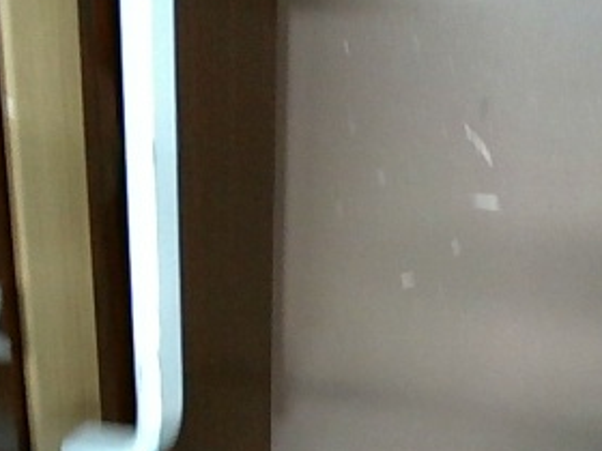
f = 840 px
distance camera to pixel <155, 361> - 207 mm
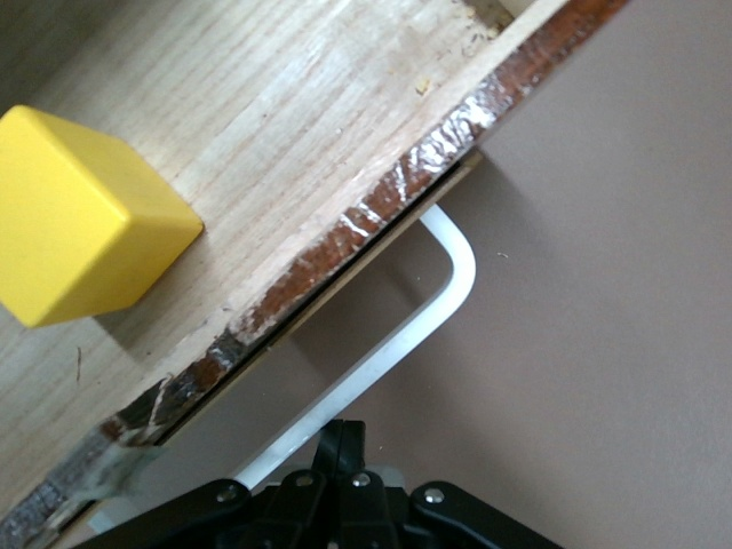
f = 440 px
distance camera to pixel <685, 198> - 267 mm
